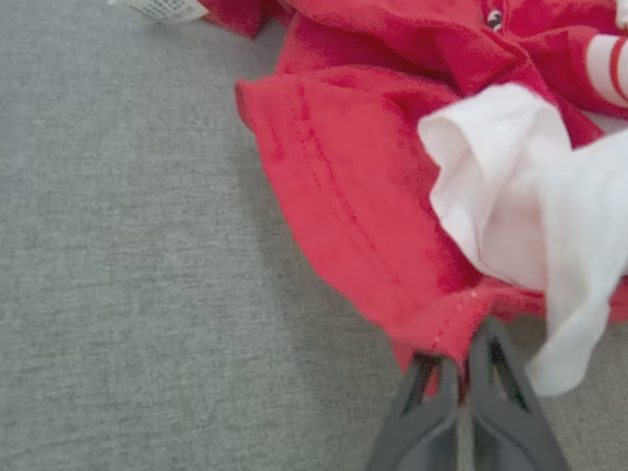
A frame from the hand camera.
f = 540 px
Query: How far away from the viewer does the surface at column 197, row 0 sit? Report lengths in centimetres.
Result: 22.0
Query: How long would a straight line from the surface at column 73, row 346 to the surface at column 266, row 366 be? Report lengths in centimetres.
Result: 4.4
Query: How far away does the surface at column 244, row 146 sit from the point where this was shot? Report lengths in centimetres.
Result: 18.5
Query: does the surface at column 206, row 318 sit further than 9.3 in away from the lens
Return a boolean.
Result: False
